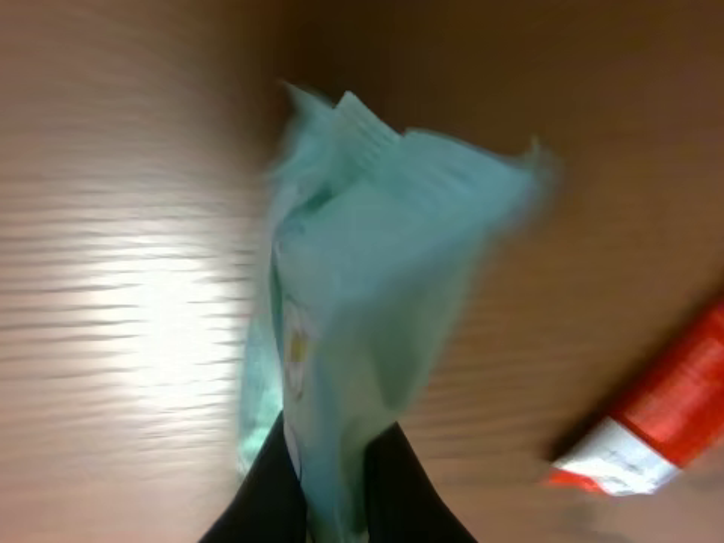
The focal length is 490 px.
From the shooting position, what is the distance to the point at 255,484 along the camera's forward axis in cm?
6.4

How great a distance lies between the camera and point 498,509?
0.19 metres

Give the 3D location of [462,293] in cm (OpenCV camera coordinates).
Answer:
(2.8, 0.6, 14.1)

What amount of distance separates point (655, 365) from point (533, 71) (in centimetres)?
10.6

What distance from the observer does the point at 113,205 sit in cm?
11.5

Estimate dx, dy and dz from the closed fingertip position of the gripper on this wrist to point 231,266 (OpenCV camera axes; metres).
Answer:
(-0.028, -0.036, 0.033)

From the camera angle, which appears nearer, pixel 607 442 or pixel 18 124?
pixel 18 124

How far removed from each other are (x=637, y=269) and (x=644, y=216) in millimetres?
16

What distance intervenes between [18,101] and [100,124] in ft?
0.06

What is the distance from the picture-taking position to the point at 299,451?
0.07 metres

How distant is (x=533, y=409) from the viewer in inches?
6.55

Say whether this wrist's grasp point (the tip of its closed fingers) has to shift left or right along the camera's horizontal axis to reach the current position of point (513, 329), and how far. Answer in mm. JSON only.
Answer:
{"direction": "right", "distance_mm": 52}

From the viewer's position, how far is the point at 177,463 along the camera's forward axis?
15.3 cm

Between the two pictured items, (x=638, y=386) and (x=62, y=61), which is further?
(x=638, y=386)

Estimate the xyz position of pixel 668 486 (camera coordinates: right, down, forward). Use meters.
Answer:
(0.117, 0.082, 0.195)

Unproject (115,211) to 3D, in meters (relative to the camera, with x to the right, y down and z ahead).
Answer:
(-0.061, -0.015, 0.116)

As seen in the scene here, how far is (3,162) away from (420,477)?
0.11 m

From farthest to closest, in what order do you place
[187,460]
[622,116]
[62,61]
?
[187,460] → [622,116] → [62,61]

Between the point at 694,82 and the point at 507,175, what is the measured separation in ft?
0.17

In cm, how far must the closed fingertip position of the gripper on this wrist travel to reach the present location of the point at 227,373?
5.7

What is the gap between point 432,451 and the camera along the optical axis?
0.551 feet

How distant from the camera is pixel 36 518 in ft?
0.51

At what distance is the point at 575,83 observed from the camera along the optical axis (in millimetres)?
122

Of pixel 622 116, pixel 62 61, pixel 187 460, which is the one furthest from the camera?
pixel 187 460

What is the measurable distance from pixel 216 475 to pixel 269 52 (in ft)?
0.43

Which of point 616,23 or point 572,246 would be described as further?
point 572,246

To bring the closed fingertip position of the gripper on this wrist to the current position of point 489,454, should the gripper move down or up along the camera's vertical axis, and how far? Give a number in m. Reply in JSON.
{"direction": "down", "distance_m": 0.029}
